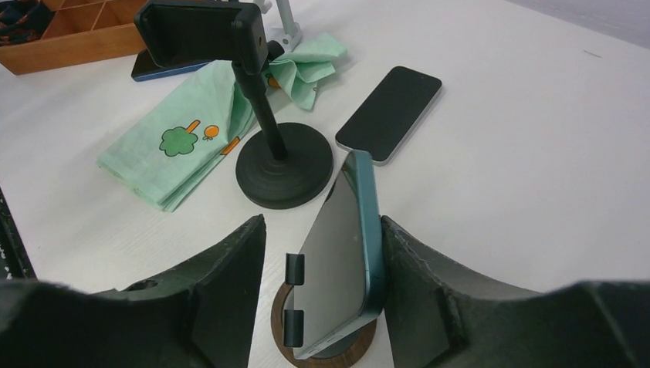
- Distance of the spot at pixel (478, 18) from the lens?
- 0.484 meters
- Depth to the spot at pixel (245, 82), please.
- 0.262 meters
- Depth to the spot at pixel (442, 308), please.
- 0.068 meters
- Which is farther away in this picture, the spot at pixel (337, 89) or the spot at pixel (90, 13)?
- the spot at pixel (90, 13)
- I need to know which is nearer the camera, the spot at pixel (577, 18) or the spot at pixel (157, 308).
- the spot at pixel (157, 308)
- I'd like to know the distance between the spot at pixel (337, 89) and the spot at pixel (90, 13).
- 0.479 meters
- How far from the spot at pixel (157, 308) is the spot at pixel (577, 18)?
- 0.598 meters
